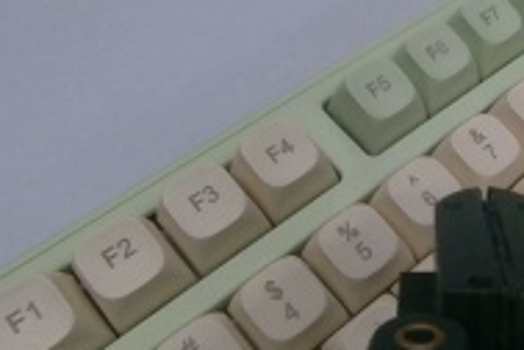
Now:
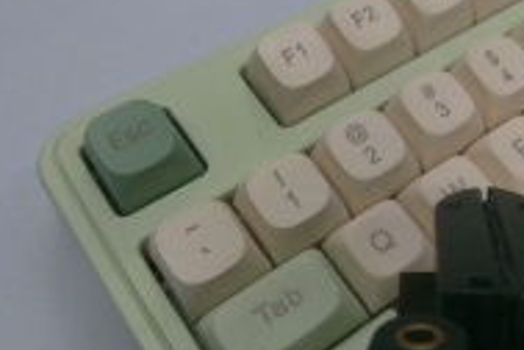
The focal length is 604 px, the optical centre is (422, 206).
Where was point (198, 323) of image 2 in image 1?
out of view
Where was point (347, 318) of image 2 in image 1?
out of view
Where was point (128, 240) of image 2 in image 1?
out of view
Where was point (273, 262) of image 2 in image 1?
out of view
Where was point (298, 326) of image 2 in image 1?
out of view
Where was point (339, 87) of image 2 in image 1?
[89, 344]
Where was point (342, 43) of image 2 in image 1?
[89, 290]
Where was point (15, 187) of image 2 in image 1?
out of view
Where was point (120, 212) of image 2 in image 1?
out of view
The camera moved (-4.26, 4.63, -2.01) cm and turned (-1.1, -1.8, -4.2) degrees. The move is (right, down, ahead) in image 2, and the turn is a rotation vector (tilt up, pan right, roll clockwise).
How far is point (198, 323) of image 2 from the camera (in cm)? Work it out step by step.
Match in image 1: out of view, so can't triangulate
Estimated depth: about 11.2 cm
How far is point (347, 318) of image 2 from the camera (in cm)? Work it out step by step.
Match in image 1: out of view, so can't triangulate
Estimated depth: about 11.3 cm
